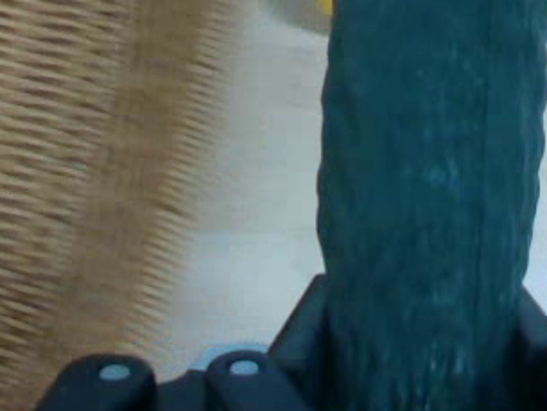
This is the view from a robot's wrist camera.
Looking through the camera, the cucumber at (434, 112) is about 16.0 cm away.
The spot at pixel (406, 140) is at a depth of 16.1 cm.
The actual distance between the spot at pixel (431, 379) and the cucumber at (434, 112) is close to 3.9 cm.
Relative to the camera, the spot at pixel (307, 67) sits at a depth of 38.9 cm.
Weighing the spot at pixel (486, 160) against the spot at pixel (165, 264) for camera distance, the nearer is the spot at pixel (486, 160).
